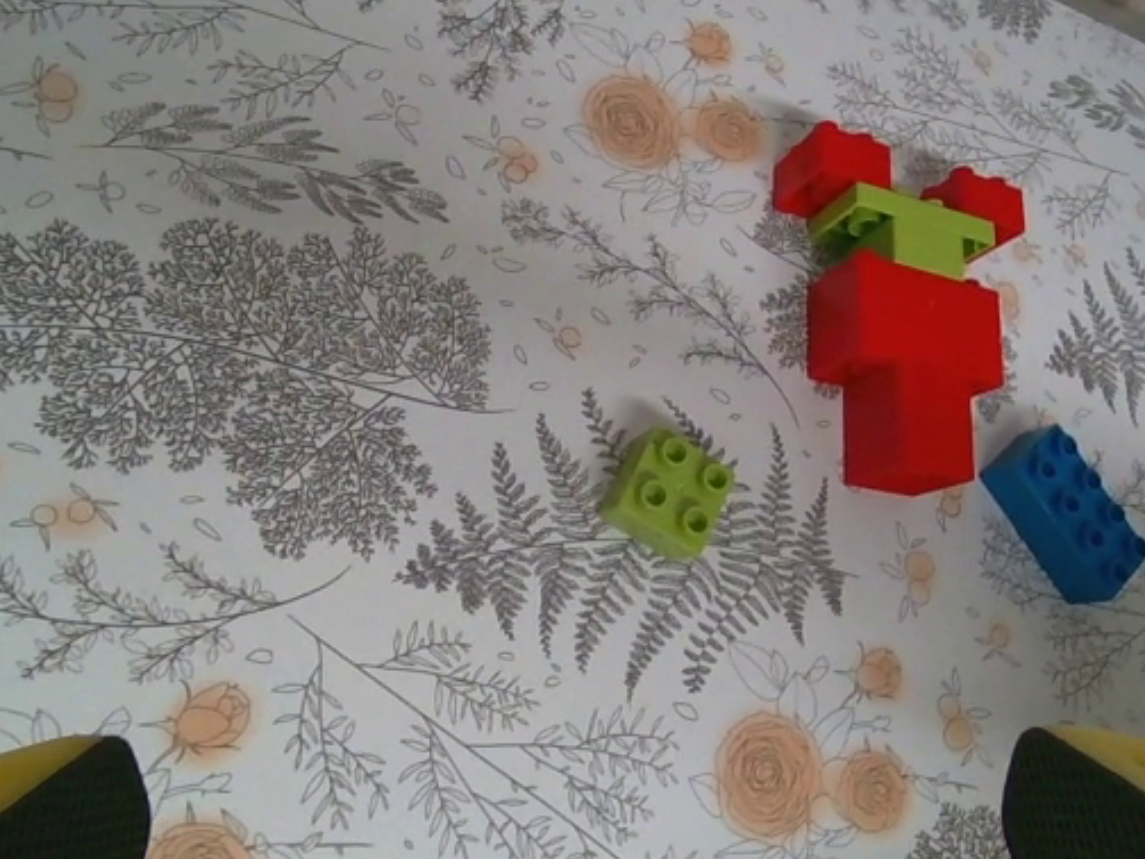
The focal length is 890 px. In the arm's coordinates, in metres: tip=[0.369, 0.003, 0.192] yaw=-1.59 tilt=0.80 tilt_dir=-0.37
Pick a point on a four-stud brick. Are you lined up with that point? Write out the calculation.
Four-stud brick: at (666, 489)
Where the gripper would land if lowered vertically: (362, 736)
Offset right in the picture ≈ 0.087 m
Offset up in the picture ≈ 0.073 m
Picture right, in the arm's axes = (cos(yaw), sin(yaw)) = (cos(-1.59), sin(-1.59)) = (-0.019, -1.000)
Picture up, in the arm's axes = (-sin(yaw), cos(yaw)) = (1.000, -0.019)
Move = offset right × picture right + offset up × picture up = 0.087 × (-0.019, -1.000) + 0.073 × (1.000, -0.019) = (0.071, -0.088) m
Target = tip + move = (0.369, 0.003) + (0.071, -0.088) = (0.440, -0.085) m
Distance to move = √(0.071² + (-0.088)²) = 0.113 m
Lined up (within 0.02 m)? 0.113 ≥ 0.02, so no
